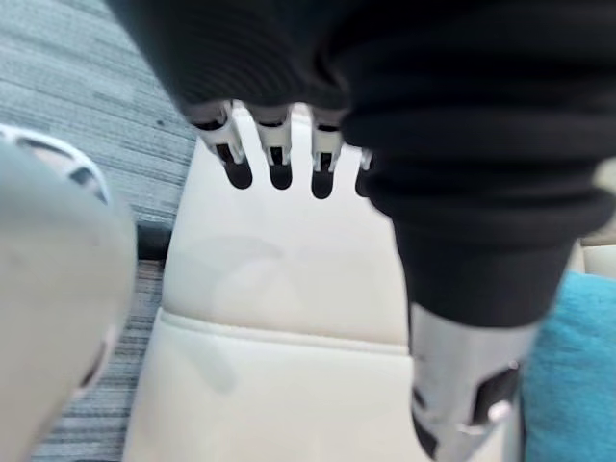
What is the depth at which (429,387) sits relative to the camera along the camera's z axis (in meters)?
0.067

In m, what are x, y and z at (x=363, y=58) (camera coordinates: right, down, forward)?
(0.009, -0.033, 0.052)

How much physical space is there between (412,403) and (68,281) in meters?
0.110

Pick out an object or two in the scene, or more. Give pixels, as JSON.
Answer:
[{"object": "cushion", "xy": [573, 376]}]

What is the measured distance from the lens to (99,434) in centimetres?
15.7

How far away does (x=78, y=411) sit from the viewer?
159 mm

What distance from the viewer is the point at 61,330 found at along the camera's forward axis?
9.1cm

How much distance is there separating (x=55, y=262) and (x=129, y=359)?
10.8 cm

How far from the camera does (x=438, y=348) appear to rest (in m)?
0.062

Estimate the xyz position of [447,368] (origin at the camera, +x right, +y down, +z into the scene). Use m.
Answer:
(0.028, 0.028, 0.062)

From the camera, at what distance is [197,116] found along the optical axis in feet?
0.318

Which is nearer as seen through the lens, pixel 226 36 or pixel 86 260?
pixel 226 36

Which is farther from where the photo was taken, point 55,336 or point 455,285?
point 55,336

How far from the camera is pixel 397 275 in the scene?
0.752 ft

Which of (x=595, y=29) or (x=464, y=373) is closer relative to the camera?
(x=595, y=29)

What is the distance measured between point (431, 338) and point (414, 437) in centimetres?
20.1

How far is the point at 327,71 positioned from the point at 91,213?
0.317 ft

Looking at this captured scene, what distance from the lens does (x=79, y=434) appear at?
0.516 ft
